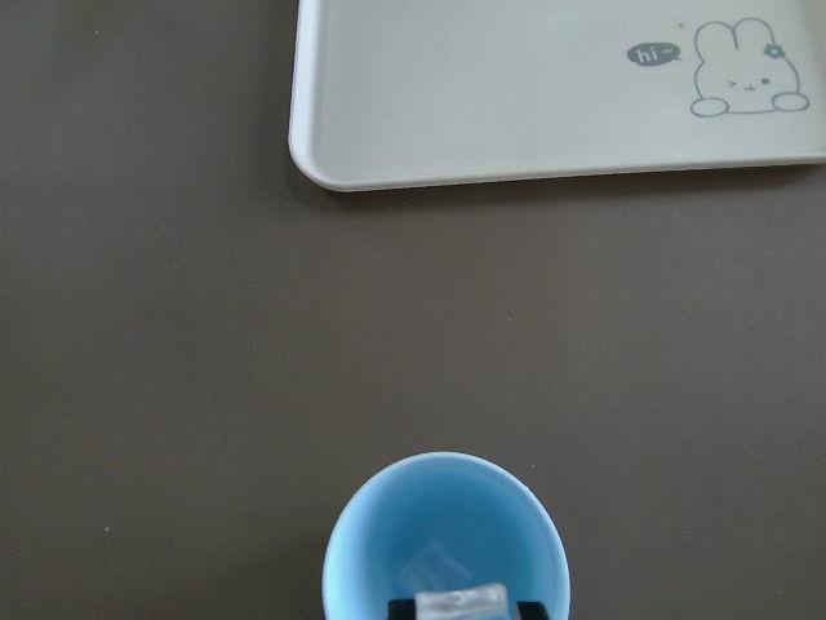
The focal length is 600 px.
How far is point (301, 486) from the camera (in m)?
0.282
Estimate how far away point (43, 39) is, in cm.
39.6
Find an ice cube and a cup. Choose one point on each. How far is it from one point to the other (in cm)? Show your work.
Ice cube: at (456, 599), depth ≈ 16.5 cm
Cup: at (369, 528), depth ≈ 21.8 cm
Difference across the image ≈ 2.8 cm
Depth difference = 21.8 − 16.5 = 5.3 cm
Straight-line distance = √(difference across the image² + depth difference²) = √(2.8² + 5.3²) = 6.0 cm
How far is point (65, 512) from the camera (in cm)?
29.1
